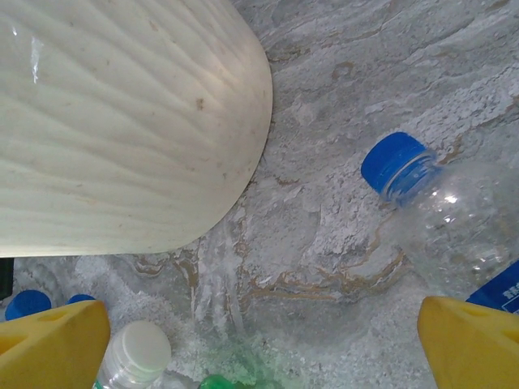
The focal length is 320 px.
Question: left or right for the blue-capped bottle at (437, 211)
Answer: My answer: right.

Question: After a 1.1 in push forward along its pointing axis, is the end effector still shy of the blue-capped bottle at (437, 211)? Answer yes or no.
Answer: yes

